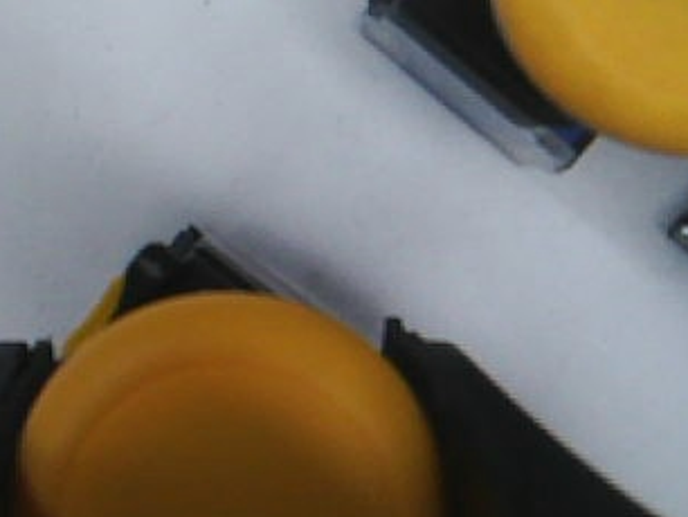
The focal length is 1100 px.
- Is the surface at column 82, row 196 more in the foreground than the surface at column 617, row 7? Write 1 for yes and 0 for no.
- 0
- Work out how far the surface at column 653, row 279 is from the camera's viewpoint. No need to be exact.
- The camera is 181 millimetres from the surface at column 653, row 279.
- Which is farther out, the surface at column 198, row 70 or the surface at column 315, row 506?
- The farther one is the surface at column 198, row 70.
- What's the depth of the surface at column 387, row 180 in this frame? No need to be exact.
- I'd estimate 175 millimetres.
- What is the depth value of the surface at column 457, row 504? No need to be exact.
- Its depth is about 101 millimetres.
